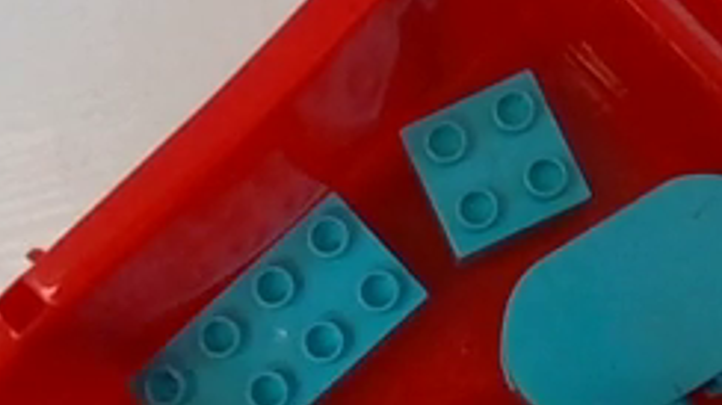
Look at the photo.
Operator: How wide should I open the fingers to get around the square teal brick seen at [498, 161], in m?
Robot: The square teal brick seen at [498, 161] is approximately 0.030 meters in width.
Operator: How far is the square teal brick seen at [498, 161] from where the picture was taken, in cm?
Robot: The square teal brick seen at [498, 161] sits 24.7 centimeters from the camera.
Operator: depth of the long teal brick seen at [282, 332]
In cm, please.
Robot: The depth of the long teal brick seen at [282, 332] is 25.1 centimeters.
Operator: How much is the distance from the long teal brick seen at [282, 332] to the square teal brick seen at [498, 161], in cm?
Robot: Measured point to point, the long teal brick seen at [282, 332] and the square teal brick seen at [498, 161] are 5.9 centimeters apart.
